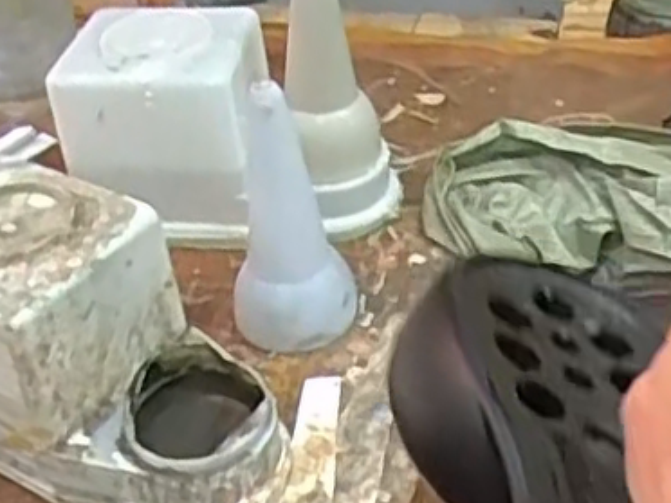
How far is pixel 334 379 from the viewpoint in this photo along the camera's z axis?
1.847ft

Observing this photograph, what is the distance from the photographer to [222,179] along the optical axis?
63.9cm

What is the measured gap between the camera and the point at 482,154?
0.689 m

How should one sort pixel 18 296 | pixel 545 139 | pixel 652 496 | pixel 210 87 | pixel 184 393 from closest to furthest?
pixel 652 496 → pixel 18 296 → pixel 184 393 → pixel 210 87 → pixel 545 139

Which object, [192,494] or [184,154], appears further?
[184,154]

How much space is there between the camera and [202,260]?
0.664m

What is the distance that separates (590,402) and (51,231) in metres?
0.320

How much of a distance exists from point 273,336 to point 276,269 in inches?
1.45

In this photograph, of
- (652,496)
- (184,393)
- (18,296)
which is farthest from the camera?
(184,393)

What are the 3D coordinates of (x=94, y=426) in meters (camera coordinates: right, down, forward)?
(-0.114, 0.083, 0.512)

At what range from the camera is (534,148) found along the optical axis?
0.691m

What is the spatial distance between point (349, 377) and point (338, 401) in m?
0.021

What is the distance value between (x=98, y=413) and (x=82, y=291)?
0.222 ft

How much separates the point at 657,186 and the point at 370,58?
0.293m

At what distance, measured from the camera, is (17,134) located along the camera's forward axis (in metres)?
0.789

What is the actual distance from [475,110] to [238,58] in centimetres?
22.0

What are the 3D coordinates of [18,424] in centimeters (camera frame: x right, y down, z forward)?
(-14.8, 8.1, 50.3)

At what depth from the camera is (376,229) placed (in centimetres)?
67.0

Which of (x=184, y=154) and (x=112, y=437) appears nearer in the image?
(x=112, y=437)

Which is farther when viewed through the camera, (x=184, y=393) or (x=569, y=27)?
(x=569, y=27)

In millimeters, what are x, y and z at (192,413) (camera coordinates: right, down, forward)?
(-70, 79, 522)

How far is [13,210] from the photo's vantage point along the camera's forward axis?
0.520 m

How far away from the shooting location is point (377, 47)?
87.6cm
